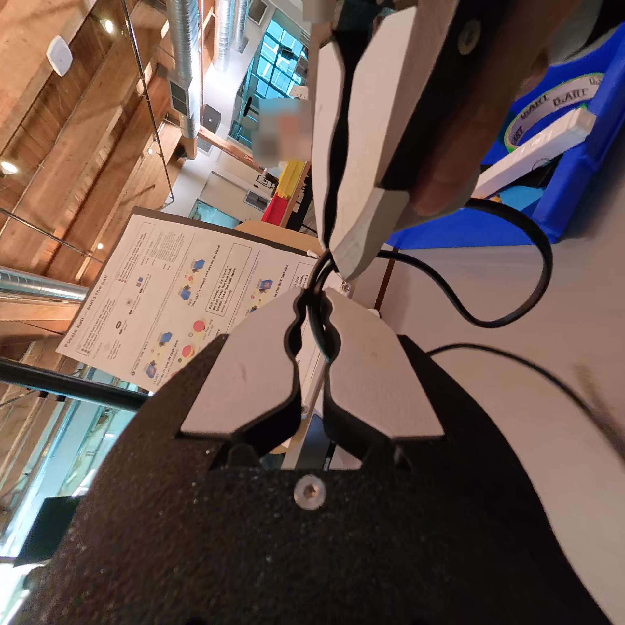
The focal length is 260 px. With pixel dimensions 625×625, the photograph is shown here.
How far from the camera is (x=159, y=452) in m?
0.059

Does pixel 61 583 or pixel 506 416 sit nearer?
pixel 61 583

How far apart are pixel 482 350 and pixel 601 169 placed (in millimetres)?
203

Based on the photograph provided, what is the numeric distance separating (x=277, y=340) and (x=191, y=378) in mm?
29

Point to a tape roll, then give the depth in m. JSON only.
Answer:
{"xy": [554, 98], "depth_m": 0.295}

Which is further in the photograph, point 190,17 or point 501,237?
point 190,17

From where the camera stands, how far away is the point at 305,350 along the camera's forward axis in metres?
0.395

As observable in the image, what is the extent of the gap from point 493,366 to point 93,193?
6.162 meters

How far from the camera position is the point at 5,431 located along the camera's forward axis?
4722 millimetres

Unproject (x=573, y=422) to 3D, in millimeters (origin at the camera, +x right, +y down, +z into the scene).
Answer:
(200, 85, 201)

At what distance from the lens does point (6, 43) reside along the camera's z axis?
2.263 metres

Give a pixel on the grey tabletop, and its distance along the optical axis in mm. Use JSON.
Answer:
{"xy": [473, 423], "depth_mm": 65}

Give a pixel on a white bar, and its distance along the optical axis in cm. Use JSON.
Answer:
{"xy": [534, 148], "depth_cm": 24.3}

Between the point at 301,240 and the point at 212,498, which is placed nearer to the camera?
the point at 212,498

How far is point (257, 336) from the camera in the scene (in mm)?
93

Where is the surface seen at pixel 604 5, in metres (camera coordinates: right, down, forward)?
(0.103, -0.108, 0.092)

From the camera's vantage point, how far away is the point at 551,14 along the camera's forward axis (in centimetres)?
6.6

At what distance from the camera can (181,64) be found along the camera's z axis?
3.957 metres

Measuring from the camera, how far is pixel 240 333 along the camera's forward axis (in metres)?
0.094

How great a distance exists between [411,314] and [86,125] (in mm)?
5060

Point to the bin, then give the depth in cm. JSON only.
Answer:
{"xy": [575, 189], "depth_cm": 22.9}
